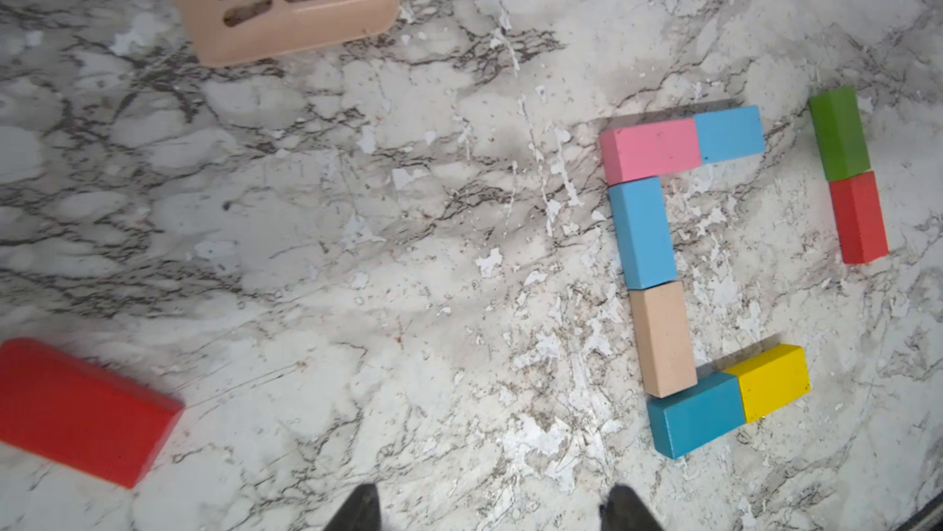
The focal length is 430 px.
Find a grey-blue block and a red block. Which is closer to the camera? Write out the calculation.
Grey-blue block: at (639, 210), depth ≈ 25.1 cm
Red block: at (44, 403), depth ≈ 15.7 cm
Comparison: 15.7 < 25.1
Answer: red block
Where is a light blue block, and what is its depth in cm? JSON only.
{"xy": [729, 133], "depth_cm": 27.6}
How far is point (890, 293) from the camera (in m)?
0.349
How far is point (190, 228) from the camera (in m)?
0.188
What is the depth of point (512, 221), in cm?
23.9
